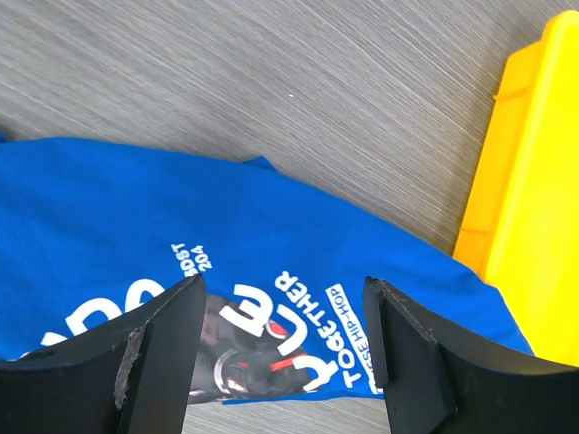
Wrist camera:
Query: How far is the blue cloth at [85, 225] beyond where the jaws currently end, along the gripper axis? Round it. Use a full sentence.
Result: To be level with the blue cloth at [85, 225], the gripper must still advance 8 cm.
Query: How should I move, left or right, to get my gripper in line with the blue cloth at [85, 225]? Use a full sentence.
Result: With the gripper as reference, the blue cloth at [85, 225] sits to the left.
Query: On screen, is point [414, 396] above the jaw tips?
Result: No.
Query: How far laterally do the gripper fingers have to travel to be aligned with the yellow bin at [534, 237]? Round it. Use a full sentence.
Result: Measured sideways from the fingers, the position of the yellow bin at [534, 237] is 25 cm right.
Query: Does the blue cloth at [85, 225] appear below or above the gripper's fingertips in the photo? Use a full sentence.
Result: The blue cloth at [85, 225] appears above the gripper's fingertips in the photo.
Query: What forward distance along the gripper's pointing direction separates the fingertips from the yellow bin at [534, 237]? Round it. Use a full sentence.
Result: Projected onto the approach axis, the distance from the fingertips to the yellow bin at [534, 237] comes to 18 cm.
